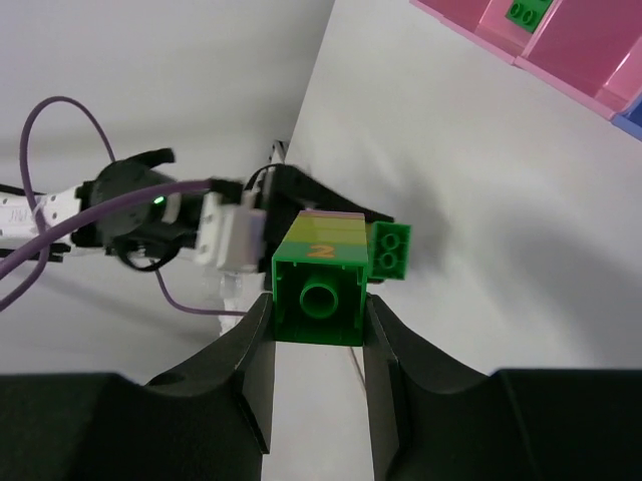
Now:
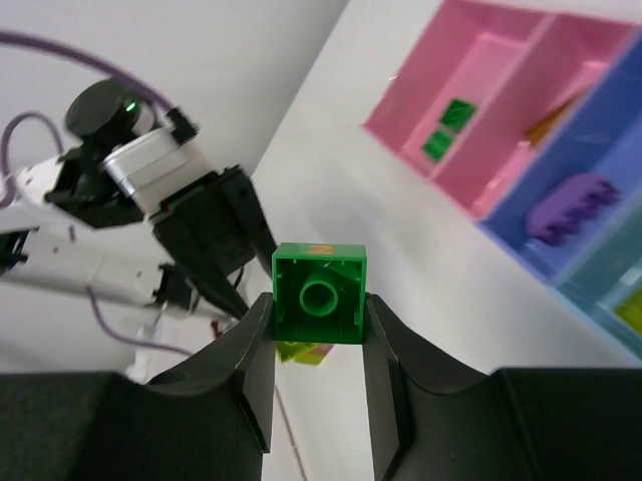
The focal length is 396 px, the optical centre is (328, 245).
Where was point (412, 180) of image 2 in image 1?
[496, 69]
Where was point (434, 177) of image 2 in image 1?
[530, 53]
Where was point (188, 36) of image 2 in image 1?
out of view
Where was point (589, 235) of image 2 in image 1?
out of view
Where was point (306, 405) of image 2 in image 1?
hidden
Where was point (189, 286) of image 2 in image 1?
hidden
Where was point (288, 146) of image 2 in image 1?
[336, 57]
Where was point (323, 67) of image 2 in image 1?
out of view
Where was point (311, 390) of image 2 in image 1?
hidden
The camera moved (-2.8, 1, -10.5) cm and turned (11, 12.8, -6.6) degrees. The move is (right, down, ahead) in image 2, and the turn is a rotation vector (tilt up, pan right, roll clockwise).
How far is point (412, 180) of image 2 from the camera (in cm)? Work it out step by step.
Same point in image 1: (496, 69)
Lens distortion: small
Corrected for the turn = (496, 69) rotated by (-11, -12.8, 6.6) degrees = (405, 175)
Parallax in x = 405 - 412 = -7 px, too small to triangulate
Depth by eye ≈ 48.2 cm
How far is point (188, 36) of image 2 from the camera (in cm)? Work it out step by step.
Same point in image 1: out of view, so can't triangulate
Depth by eye ≈ 78.1 cm
